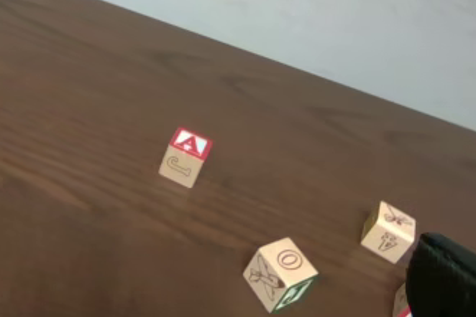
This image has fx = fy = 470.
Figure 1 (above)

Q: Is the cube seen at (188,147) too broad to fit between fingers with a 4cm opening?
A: nope
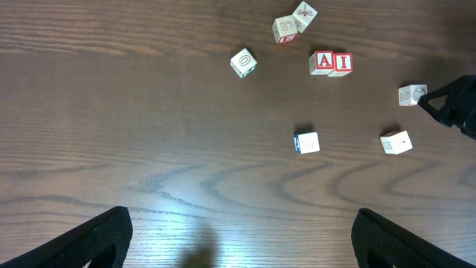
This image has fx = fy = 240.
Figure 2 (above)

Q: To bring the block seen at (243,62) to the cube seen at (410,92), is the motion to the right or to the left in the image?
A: right
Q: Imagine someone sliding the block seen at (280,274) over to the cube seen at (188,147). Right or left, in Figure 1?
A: left
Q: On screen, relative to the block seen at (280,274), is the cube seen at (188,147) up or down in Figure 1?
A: up
